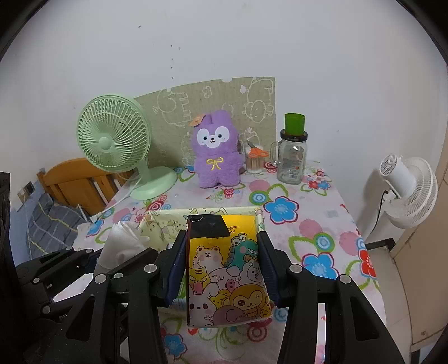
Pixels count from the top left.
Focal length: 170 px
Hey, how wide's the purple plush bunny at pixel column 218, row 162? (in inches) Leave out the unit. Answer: 4.6
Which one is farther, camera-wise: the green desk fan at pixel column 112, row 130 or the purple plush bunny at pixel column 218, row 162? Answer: purple plush bunny
